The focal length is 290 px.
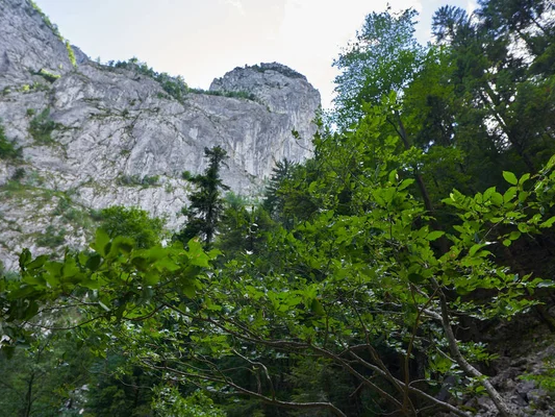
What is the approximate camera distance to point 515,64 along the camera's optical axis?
16.0 metres

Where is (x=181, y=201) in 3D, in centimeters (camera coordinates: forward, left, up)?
(5407, 1832, 128)

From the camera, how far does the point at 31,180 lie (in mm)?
49514

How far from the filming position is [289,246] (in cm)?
258

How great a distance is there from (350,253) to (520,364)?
8.23 m

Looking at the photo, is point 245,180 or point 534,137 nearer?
point 534,137

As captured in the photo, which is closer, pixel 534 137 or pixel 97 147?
pixel 534 137

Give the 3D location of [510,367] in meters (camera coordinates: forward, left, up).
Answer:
(6.85, -5.48, -3.74)

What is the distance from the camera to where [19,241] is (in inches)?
1626

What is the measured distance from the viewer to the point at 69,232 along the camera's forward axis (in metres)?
43.7

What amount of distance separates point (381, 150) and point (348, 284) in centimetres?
155

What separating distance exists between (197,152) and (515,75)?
58012 mm

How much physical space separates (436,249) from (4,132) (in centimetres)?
7342

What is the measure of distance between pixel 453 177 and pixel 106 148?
65144mm

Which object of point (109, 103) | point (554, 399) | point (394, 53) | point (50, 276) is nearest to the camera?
point (50, 276)

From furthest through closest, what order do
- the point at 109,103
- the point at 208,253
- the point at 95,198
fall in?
the point at 109,103, the point at 95,198, the point at 208,253

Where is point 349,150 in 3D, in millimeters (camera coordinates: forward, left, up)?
(2803, -699, 563)

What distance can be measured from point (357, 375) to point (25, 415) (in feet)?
43.6

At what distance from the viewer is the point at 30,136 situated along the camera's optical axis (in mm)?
55570

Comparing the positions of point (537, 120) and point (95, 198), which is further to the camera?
point (95, 198)

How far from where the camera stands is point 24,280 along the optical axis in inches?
31.5

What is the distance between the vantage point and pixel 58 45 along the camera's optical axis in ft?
252

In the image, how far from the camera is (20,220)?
43.2 m
